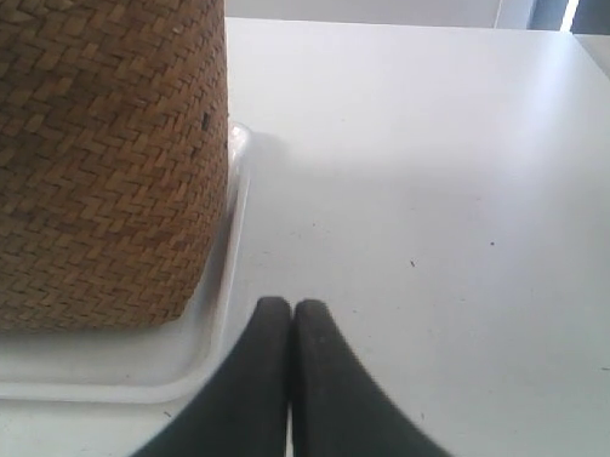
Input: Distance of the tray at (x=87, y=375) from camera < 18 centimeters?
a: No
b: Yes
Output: a
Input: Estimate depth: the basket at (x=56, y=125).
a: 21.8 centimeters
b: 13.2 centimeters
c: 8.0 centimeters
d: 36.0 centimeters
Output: a
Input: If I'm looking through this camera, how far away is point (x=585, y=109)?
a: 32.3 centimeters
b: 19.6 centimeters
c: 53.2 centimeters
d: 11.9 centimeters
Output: c
